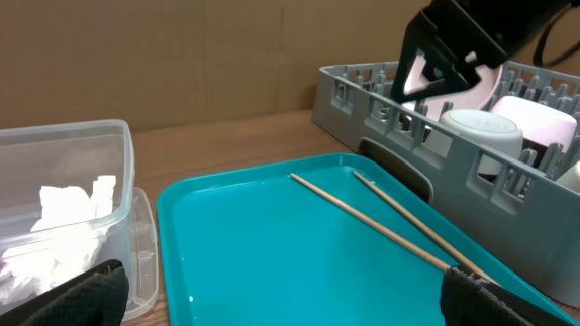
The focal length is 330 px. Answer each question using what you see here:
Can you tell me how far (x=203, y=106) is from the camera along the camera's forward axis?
0.605 meters

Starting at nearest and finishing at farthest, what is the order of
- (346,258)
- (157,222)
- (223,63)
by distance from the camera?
(346,258) < (157,222) < (223,63)

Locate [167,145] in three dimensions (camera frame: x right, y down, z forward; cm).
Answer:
(-20.1, -2.8, 53.4)

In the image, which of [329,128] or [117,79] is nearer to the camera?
[117,79]

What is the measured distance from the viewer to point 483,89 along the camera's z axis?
0.503 metres

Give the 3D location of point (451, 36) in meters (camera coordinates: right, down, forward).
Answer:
(0.127, -0.100, 0.258)

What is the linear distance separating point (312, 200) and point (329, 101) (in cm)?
24.0

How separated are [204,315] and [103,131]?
0.718 ft

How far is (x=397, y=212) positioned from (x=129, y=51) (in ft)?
1.521

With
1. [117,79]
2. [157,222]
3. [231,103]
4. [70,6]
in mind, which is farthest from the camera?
[231,103]

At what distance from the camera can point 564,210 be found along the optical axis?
28.7 cm

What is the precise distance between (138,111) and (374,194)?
1.356 ft

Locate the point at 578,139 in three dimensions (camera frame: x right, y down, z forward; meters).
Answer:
(0.367, -0.030, 0.418)

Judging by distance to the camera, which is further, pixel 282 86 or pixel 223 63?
pixel 282 86

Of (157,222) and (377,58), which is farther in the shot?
(377,58)

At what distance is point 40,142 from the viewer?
12.97 inches

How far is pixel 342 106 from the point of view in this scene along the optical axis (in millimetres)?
566

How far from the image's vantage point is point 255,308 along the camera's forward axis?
0.916ft

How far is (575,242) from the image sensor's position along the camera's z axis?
0.285 m

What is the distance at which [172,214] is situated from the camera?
378 mm

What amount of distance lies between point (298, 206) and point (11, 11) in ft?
1.515

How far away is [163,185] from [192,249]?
0.442ft

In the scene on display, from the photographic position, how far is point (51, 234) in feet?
0.655
